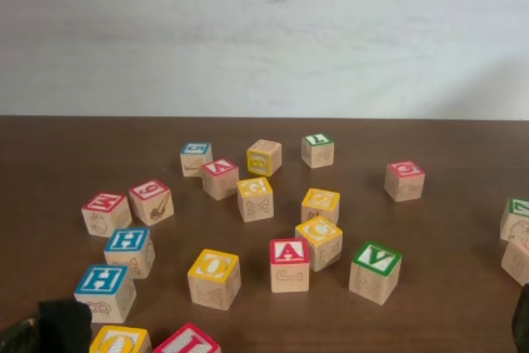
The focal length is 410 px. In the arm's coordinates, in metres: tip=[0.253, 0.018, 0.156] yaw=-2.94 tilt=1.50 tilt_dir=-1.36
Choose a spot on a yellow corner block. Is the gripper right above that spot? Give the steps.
Yellow corner block: at (118, 342)
Spot straight below the gripper: below the picture
Error right in the picture ≈ -0.105 m
Error up in the picture ≈ 0.097 m
Picture right, in the arm's axes = (cos(yaw), sin(yaw)) = (cos(-2.94), sin(-2.94)) = (-0.980, -0.200)
Picture up, in the arm's axes = (-sin(yaw), cos(yaw)) = (0.200, -0.980)
Move = error right × picture right + error up × picture up = -0.105 × (-0.980, -0.200) + 0.097 × (0.200, -0.980) = (0.122, -0.074) m
Goal = tip + move = (0.253, 0.018) + (0.122, -0.074) = (0.375, -0.056) m
Distance to move = √(0.122² + (-0.074)²) = 0.143 m
Lined up (within 0.02 m)? 0.143 ≥ 0.02, so no
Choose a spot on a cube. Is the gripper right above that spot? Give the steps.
Cube: at (377, 262)
Spot straight below the gripper: below the picture
Error right in the picture ≈ 0.066 m
Error up in the picture ≈ 0.168 m
Picture right, in the arm's axes = (cos(yaw), sin(yaw)) = (cos(-2.94), sin(-2.94)) = (-0.980, -0.200)
Picture up, in the arm's axes = (-sin(yaw), cos(yaw)) = (0.200, -0.980)
Move = error right × picture right + error up × picture up = 0.066 × (-0.980, -0.200) + 0.168 × (0.200, -0.980) = (-0.031, -0.178) m
Goal = tip + move = (0.253, 0.018) + (-0.031, -0.178) = (0.222, -0.160) m
Distance to move = √((-0.031)² + (-0.178)²) = 0.181 m
Lined up (within 0.02 m)? 0.181 ≥ 0.02, so no
